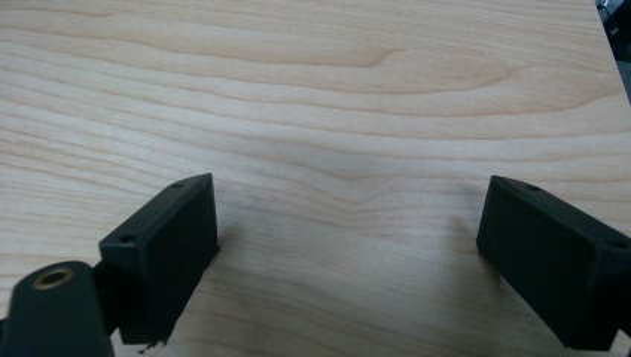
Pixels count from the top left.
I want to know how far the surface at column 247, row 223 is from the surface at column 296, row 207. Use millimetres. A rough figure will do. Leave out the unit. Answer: 17
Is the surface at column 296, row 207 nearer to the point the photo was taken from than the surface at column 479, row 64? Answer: yes
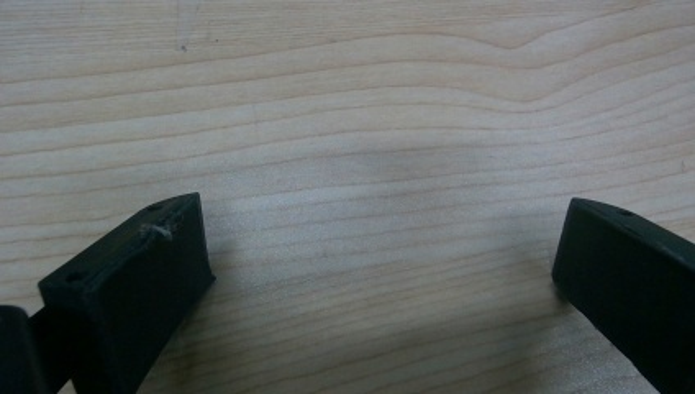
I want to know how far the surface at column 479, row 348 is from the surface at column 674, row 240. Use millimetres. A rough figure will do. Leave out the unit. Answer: 47
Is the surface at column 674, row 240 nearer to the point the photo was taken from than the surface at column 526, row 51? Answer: yes
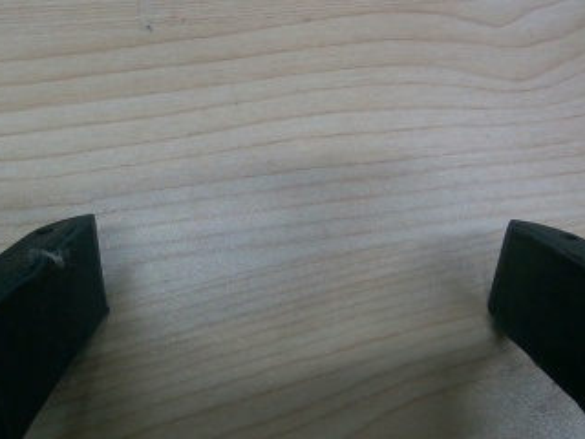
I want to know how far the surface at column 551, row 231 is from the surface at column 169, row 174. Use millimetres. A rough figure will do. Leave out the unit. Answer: 90
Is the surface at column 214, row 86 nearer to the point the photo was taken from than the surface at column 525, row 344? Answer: no
